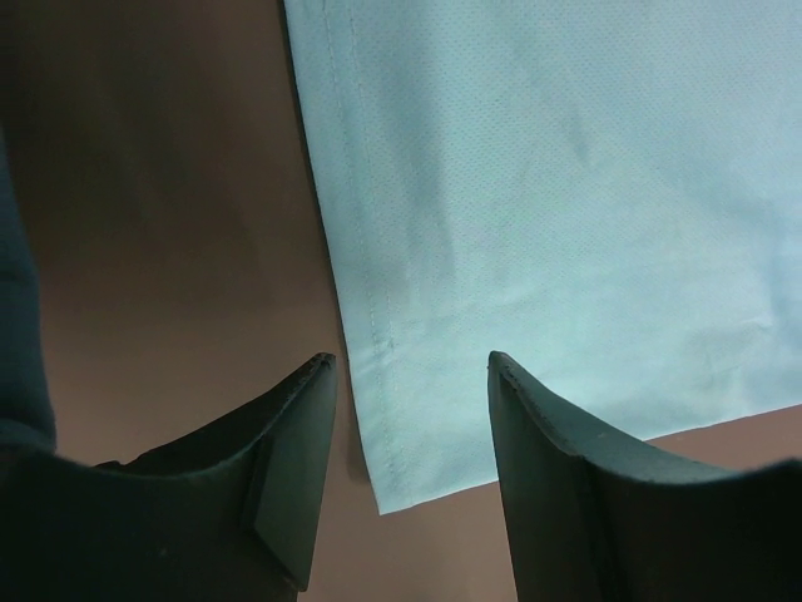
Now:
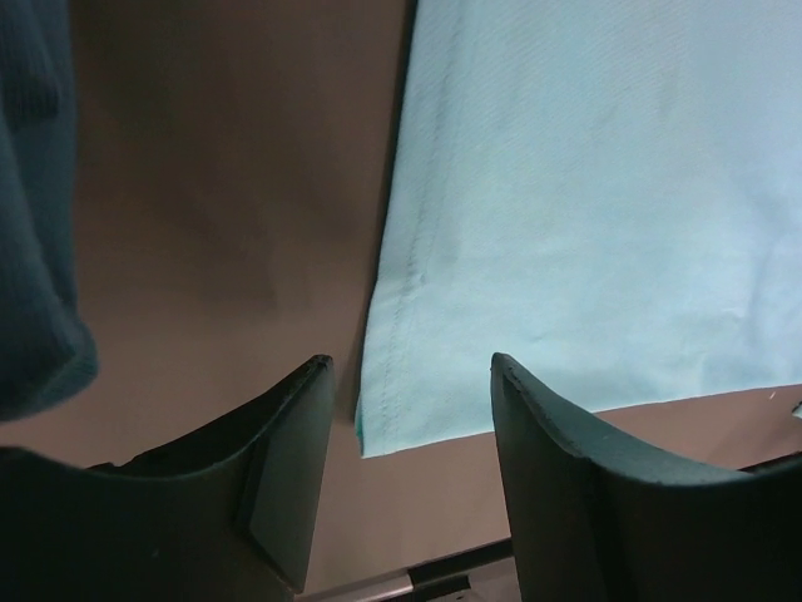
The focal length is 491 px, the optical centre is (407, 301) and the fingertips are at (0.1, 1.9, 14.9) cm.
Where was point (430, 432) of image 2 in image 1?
[445, 483]
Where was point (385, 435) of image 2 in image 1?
[397, 491]
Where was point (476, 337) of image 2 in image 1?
[469, 388]
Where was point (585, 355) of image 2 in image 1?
[600, 388]
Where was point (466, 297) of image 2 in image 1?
[444, 353]
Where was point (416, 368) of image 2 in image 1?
[414, 424]
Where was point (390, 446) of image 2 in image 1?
[405, 500]
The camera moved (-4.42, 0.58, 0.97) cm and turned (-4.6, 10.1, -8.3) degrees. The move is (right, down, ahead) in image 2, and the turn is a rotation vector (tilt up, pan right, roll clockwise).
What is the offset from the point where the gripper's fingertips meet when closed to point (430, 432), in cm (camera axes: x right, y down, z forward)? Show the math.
In image 1: (445, 483)
Lens distortion: small
Corrected for the turn = (445, 483) rotated by (4.6, -10.1, 8.3) degrees = (335, 438)
Shift in x = 335 − 430 = -95 px
Pixels from centre = 335 − 407 = -72 px
Depth = (focal length × move right − pixels from centre × move ahead) / shift = (491 × (-4.42) − (-72) × 0.97) / (-95) = (-2170.22 − (-69.84)) / (-95) = -2100.38 / (-95) = 22.1 cm
Right of the camera = (x − centre x) × depth / focal length = (430 − 407) × 22.1 / 491 = 1.0 cm
Down from the camera = (y − centre y) × depth / focal length = (432 − 301) × 22.1 / 491 = 5.9 cm
Offset = (right, down, depth) − fingertips = (1.0, 5.9, 22.1) − (0.1, 1.9, 14.9) = (0.9, 4.0, 7.2) cm
Between the fingers? no
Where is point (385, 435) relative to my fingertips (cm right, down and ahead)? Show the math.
In image 1: (397, 491)
Lens distortion: small
Corrected for the turn = (397, 491) rotated by (4.6, -10.1, 8.3) degrees = (286, 441)
Shift in x = 286 − 385 = -99 px
Pixels from centre = 286 − 407 = -121 px
Depth = (focal length × move right − pixels from centre × move ahead) / shift = (491 × (-4.42) − (-121) × 0.97) / (-99) = (-2170.22 − (-117.37)) / (-99) = -2052.85 / (-99) = 20.7 cm
Right of the camera = (x − centre x) × depth / focal length = (385 − 407) × 20.7 / 491 = -0.9 cm
Down from the camera = (y − centre y) × depth / focal length = (435 − 301) × 20.7 / 491 = 5.6 cm
Offset = (right, down, depth) − fingertips = (-0.9, 5.6, 20.7) − (0.1, 1.9, 14.9) = (-1.0, 3.7, 5.8) cm
Between the fingers? no
